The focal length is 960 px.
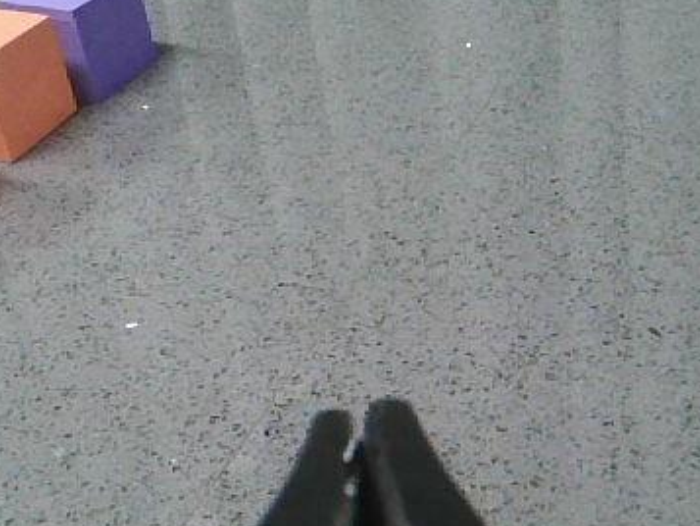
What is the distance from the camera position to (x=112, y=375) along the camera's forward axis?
0.387 metres

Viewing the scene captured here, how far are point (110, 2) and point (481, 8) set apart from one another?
0.235 meters

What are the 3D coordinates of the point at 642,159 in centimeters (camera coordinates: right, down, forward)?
(14.2, -5.0, 46.8)

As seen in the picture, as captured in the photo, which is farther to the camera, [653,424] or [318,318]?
[318,318]

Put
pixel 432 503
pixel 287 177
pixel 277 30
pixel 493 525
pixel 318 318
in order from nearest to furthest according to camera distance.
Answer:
1. pixel 432 503
2. pixel 493 525
3. pixel 318 318
4. pixel 287 177
5. pixel 277 30

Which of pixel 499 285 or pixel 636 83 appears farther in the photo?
pixel 636 83

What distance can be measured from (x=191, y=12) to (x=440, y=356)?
0.392 meters

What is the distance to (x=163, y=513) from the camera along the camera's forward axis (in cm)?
33.1

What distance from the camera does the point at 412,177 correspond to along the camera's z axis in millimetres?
476

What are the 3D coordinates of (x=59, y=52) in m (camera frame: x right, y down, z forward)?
(-0.163, -0.119, 0.542)

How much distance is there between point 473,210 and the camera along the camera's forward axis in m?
0.449

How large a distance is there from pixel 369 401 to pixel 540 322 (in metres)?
0.077

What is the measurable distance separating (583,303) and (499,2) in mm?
304

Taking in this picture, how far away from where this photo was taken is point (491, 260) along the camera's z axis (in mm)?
419

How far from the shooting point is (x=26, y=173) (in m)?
0.518

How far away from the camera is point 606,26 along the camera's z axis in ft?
1.921

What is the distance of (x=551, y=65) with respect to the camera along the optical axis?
0.554 m

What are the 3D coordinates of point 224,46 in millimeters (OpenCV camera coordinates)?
(-81, -141, 622)

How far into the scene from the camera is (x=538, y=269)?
41.1 cm

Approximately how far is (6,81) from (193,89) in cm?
11.1

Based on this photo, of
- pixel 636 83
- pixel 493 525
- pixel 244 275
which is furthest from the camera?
pixel 636 83

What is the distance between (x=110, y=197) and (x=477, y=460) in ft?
0.814

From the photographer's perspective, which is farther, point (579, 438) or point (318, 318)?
point (318, 318)
